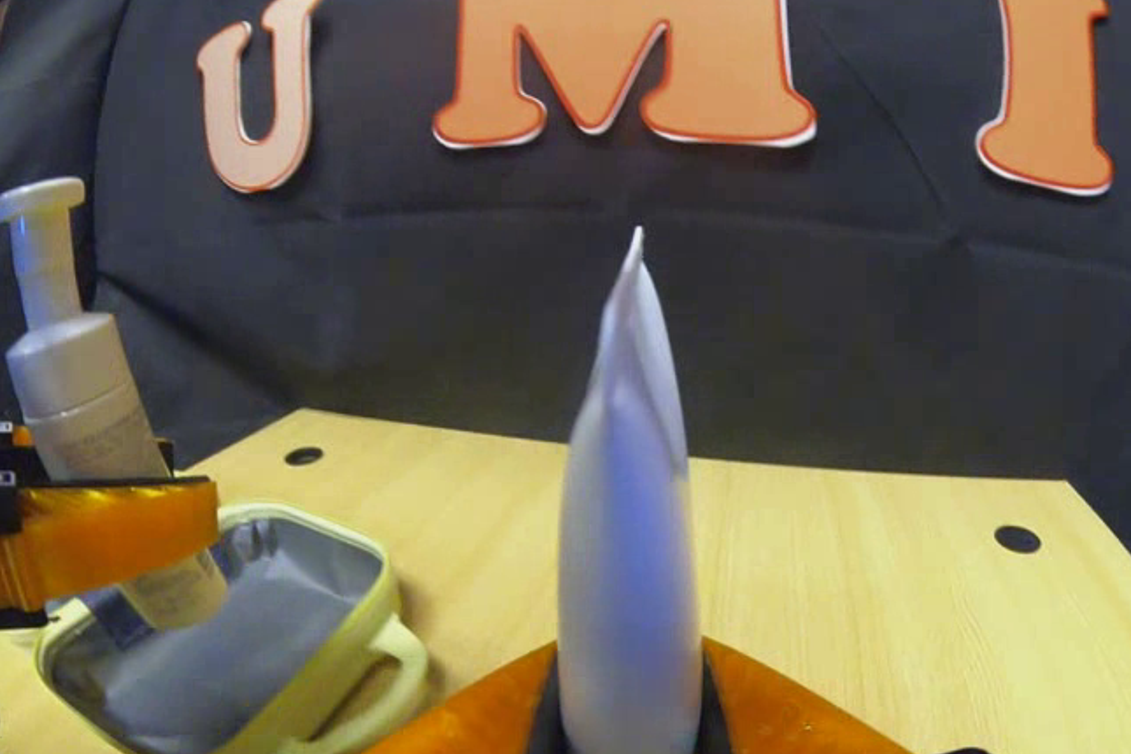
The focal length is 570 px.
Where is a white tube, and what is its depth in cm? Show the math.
Position in the image: (625, 500)
Edge pixels: (561, 522), (688, 522)
Size in pixels = 688 - 561 = 127 px
Real size ≈ 2.4 cm
Depth = focal length * real size / size in pixels = 570 * 2.4 / 127 = 10.8 cm
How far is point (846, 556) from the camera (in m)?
0.470
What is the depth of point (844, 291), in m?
0.493
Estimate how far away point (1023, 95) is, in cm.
34.0
